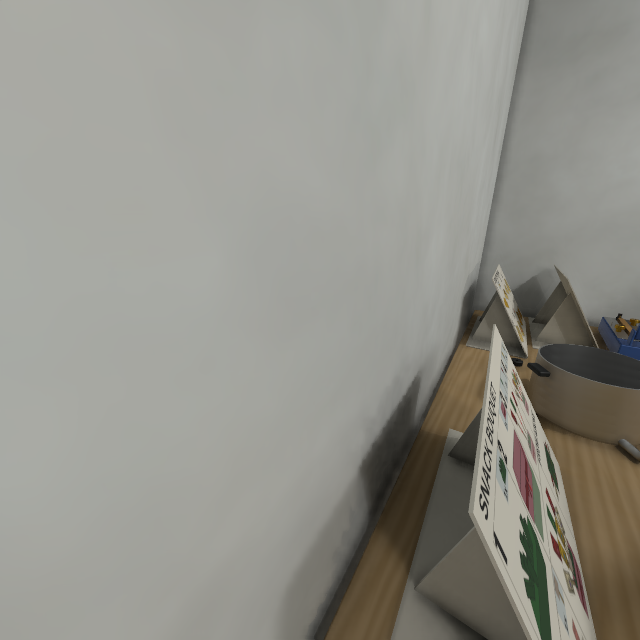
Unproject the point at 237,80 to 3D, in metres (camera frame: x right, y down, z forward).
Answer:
(-0.036, -0.104, 0.117)

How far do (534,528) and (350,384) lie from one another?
22.6cm

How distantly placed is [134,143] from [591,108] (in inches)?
65.88

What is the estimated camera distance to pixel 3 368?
7.5 centimetres

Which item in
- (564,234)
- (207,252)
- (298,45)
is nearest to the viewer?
(207,252)

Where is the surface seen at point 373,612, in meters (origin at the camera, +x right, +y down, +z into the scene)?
(0.065, 0.354, 0.328)

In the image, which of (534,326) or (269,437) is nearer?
(269,437)

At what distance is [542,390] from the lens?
0.651 metres

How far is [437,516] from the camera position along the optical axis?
432 mm

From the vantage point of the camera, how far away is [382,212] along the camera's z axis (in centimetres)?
26.9

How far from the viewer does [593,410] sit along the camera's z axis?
56.9 cm

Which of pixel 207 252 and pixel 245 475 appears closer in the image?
pixel 207 252

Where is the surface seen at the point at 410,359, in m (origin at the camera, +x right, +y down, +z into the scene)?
(0.162, 0.071, 0.484)

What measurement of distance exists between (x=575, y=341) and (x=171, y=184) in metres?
1.351

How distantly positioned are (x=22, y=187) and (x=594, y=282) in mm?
1714

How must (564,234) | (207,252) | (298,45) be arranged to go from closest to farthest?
(207,252), (298,45), (564,234)

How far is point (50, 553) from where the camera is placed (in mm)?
92

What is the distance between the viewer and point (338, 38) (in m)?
0.167

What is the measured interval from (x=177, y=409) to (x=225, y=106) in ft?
0.437

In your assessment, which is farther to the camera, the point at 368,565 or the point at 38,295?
the point at 368,565

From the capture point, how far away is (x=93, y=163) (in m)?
0.083

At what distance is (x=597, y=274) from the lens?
118.2cm

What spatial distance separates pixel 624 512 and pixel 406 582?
0.390 meters
